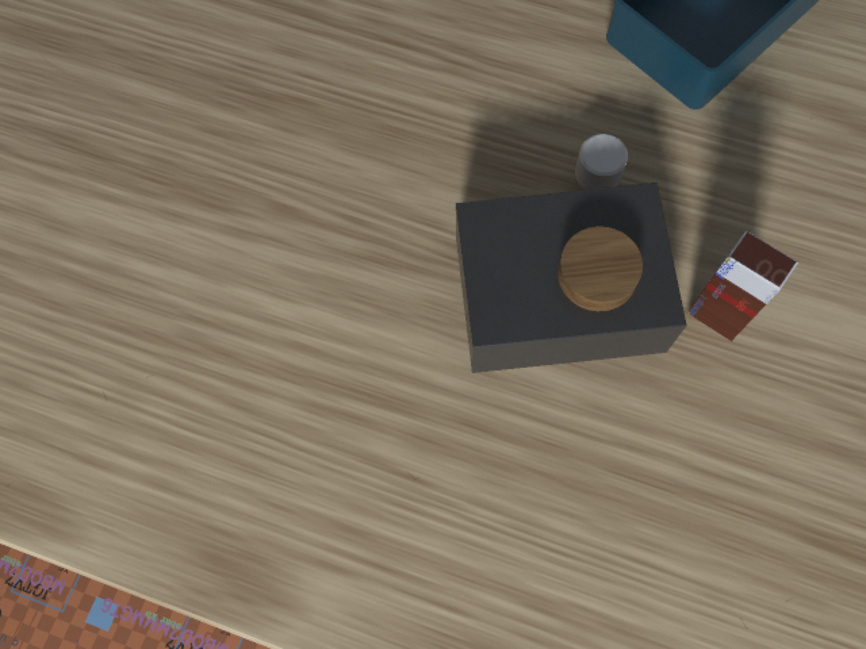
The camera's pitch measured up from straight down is 19°.
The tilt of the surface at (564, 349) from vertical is 0°.
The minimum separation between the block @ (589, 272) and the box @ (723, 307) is 1.4 cm.
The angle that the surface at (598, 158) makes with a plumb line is 90°.
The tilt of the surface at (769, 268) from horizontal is 0°.
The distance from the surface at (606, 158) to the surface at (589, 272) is 8.8 cm.
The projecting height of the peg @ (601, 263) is 1.3 cm.
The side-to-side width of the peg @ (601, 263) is 3.8 cm.
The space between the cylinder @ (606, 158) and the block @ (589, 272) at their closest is 1.8 cm.
